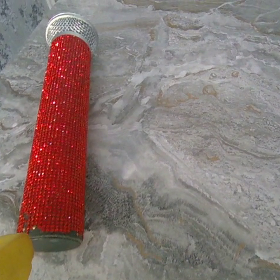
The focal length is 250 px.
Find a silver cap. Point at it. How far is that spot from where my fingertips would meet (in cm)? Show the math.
Where the fingertips would meet: pixel (155, 246), depth ≈ 9.3 cm
Silver cap: pixel (72, 25), depth ≈ 23.8 cm
Ahead = object depth - fingertip depth = 23.8 - 9.3 = 14.5 cm
Right of the fingertips ≈ -7.7 cm
Down from the fingertips ≈ -15.8 cm
Straight-line distance = √(ahead² + right² + down²) = √(14.5² + (-7.7)² + (-15.8)²) = 22.8 cm
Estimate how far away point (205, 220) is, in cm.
16.7
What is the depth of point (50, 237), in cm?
14.0
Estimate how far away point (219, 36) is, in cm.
28.0
